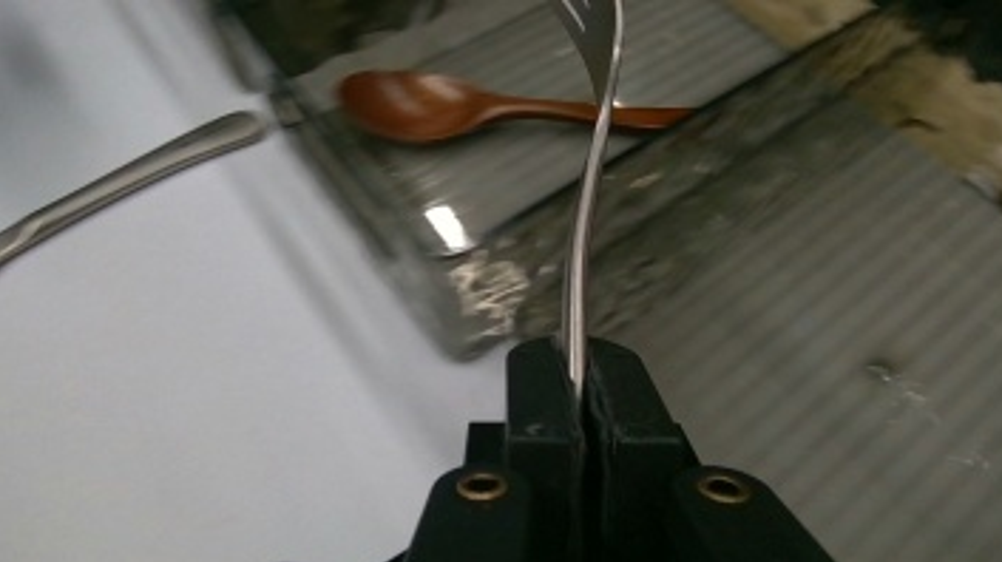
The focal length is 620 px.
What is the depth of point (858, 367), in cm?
24.1
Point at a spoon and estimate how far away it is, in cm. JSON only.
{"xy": [415, 106], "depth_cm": 27.4}
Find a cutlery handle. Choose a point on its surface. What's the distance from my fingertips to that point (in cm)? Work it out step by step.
Where the fingertips would meet: at (553, 376), depth ≈ 11.2 cm
Cutlery handle: at (237, 131), depth ≈ 28.5 cm
Forward = object depth − fingertip depth = 28.5 − 11.2 = 17.3 cm
Right of the fingertips ≈ -13.3 cm
Down from the fingertips ≈ -10.3 cm
Distance = √(forward² + right² + down²) = √(17.3² + (-13.3)² + (-10.3)²) = 24.1 cm
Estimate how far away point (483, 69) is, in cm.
30.9
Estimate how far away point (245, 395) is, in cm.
23.3
